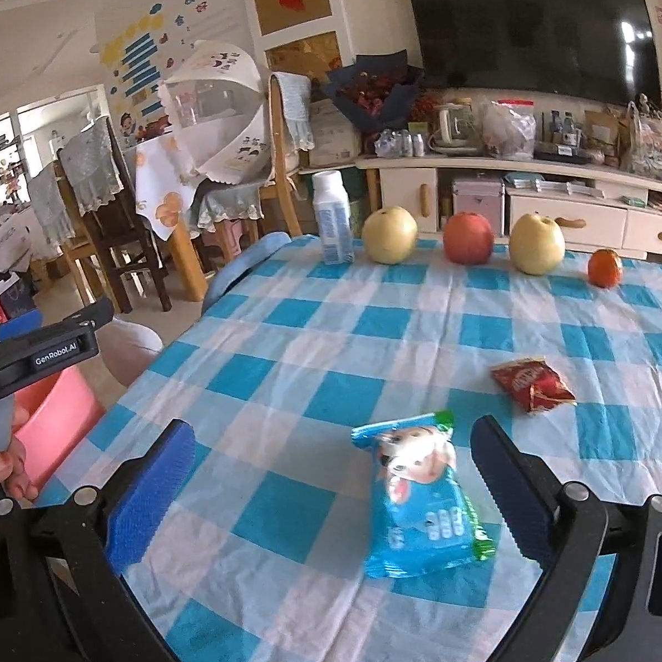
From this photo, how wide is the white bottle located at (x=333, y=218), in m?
0.048 m

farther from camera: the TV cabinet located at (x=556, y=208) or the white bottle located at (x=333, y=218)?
The TV cabinet

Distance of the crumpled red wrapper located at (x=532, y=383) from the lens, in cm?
21.9 cm

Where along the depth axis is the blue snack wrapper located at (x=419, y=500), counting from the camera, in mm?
172 mm

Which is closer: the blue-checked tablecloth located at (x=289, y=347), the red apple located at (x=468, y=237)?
The blue-checked tablecloth

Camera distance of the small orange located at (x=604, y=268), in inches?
13.2 in

